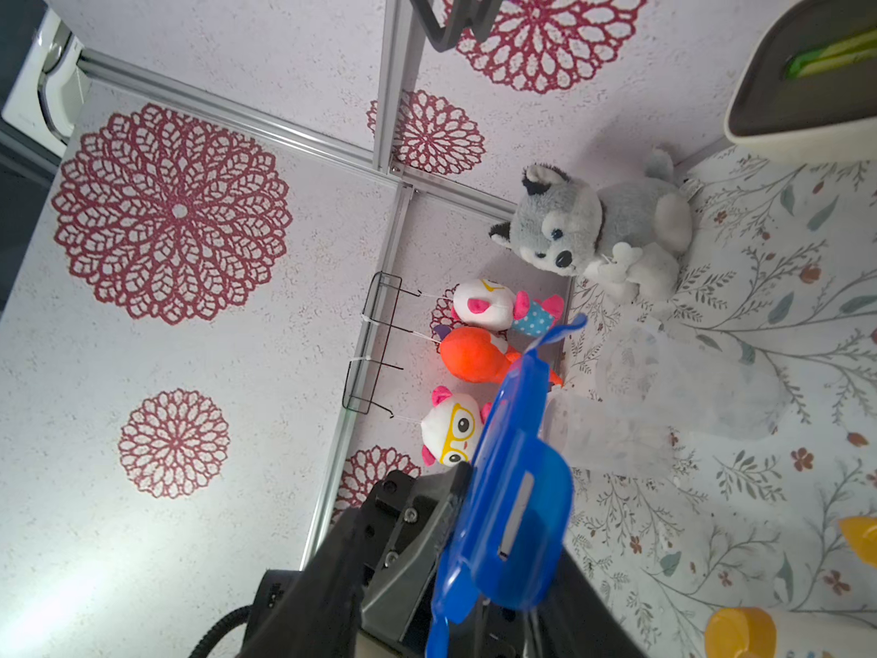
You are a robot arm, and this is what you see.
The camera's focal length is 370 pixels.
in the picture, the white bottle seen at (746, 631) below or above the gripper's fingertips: below
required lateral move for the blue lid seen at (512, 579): right
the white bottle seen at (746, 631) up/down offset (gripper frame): down 15 cm
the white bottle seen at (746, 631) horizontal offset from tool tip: right 17 cm
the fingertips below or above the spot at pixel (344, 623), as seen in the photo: above
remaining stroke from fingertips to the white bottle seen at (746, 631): 5 cm
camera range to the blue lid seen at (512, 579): 8 cm
